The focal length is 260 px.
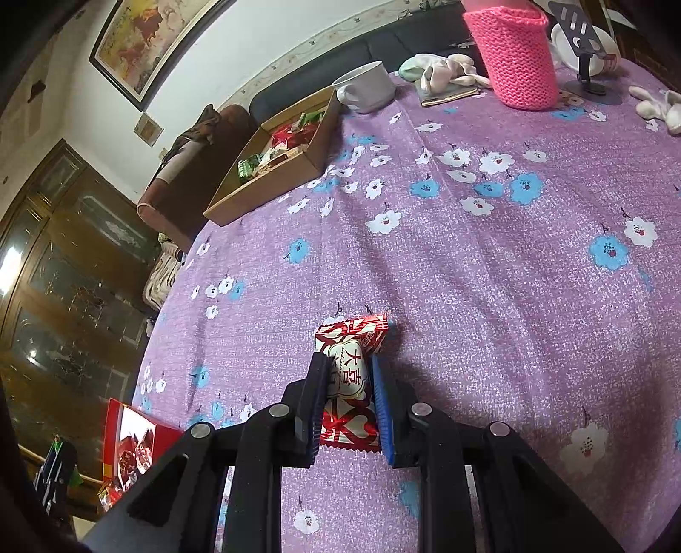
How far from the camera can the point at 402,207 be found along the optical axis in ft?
0.594

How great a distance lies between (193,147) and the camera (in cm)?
107.4

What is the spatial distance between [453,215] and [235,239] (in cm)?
26.2

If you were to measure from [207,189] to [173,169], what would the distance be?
0.772 feet

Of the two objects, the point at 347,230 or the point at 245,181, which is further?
the point at 245,181

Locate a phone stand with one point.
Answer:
[585, 46]

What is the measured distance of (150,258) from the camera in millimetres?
2496

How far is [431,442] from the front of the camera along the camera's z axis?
0.201ft

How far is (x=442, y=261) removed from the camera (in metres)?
0.145

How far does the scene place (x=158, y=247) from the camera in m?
2.600

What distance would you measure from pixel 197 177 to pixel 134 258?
209.2 cm

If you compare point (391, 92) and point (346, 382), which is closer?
point (346, 382)

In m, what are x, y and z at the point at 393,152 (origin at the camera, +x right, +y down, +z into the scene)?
(0.044, -0.134, 0.221)

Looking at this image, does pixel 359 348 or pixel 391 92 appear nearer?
pixel 359 348

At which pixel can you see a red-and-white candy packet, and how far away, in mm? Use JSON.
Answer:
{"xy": [350, 379], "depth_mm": 109}

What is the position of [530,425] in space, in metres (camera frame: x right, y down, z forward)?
(0.079, 0.057, 0.082)

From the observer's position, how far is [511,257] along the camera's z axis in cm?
12.1

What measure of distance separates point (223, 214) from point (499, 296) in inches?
14.08

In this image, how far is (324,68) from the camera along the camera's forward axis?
37.55 inches

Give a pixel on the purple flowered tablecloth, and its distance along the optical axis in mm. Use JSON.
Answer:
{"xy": [490, 263], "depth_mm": 127}
